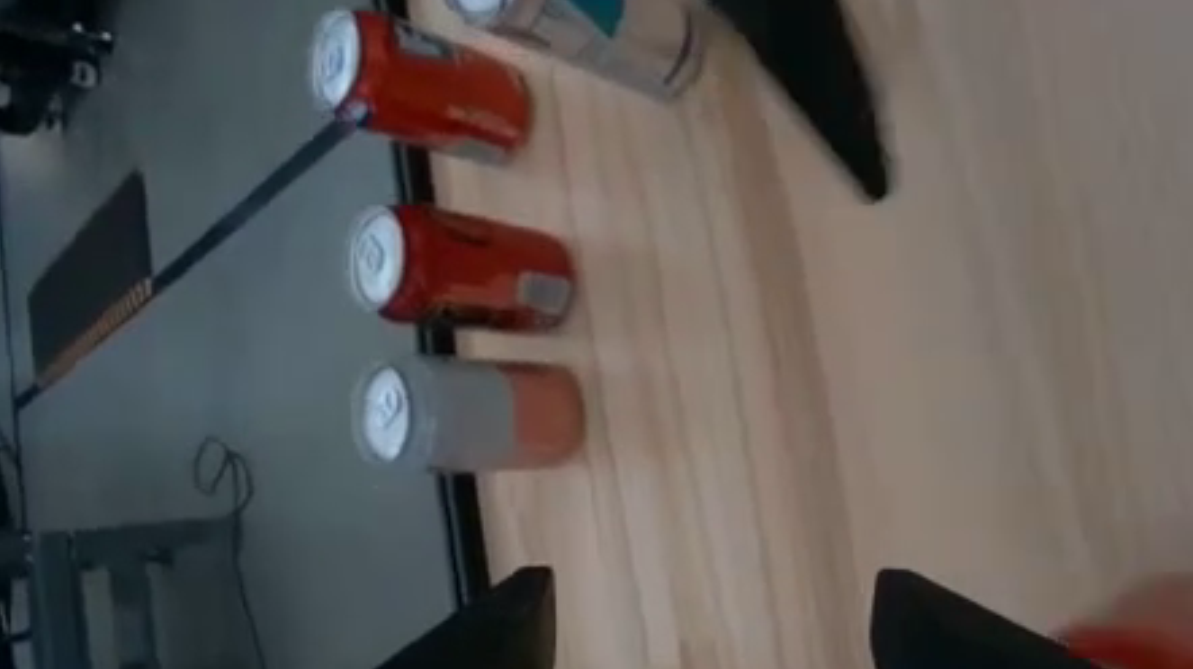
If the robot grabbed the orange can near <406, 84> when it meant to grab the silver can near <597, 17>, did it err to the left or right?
left
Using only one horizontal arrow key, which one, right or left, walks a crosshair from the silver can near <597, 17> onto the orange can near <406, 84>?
left
